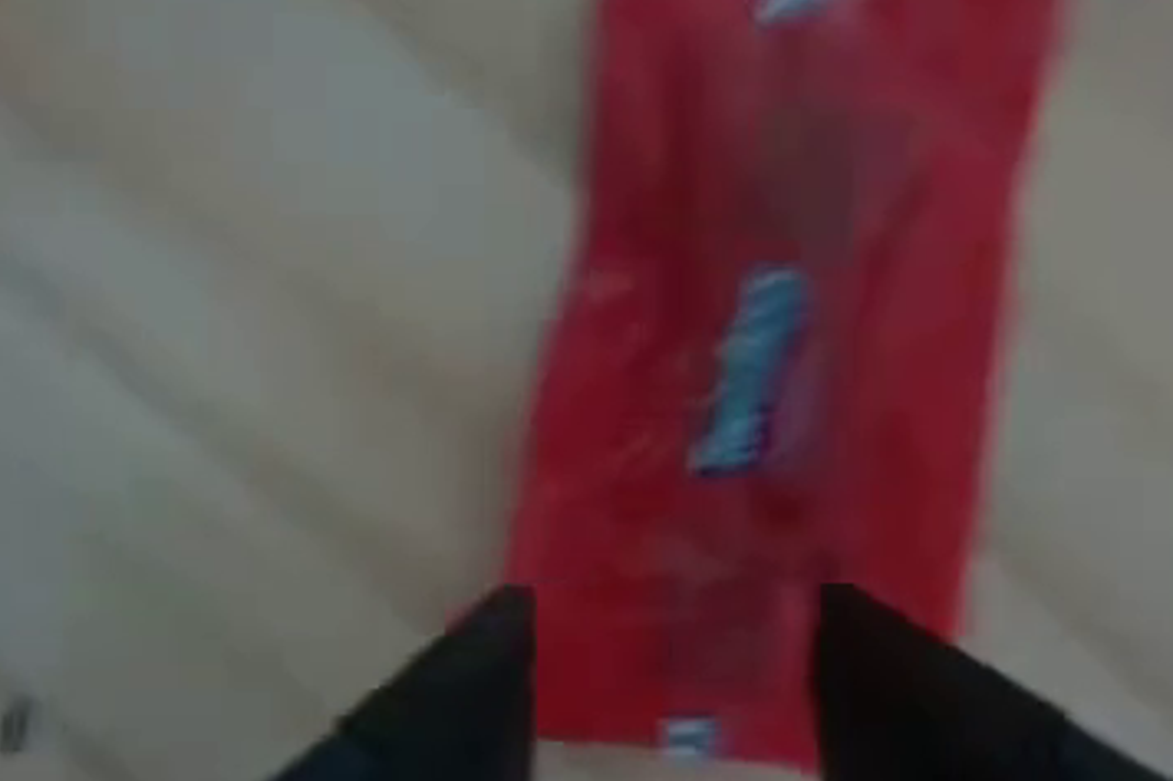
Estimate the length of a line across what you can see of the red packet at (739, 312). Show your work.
True size ≈ 5.5 cm
Opposite edges: (568, 285), (991, 353)
Apparent size = √((991 - 568)² + (353 - 285)²) = 428 px
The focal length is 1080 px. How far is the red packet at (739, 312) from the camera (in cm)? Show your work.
Depth = focal length × true size / apparent size = 1080 × 5.5 / 428 = 13.9 cm
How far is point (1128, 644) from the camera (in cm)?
14.7
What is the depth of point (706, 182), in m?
0.13
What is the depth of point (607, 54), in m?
0.13
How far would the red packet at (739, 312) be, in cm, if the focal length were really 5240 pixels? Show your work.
Depth = focal length × true size / apparent size = 5240 × 5.5 / 428 = 67.3 cm
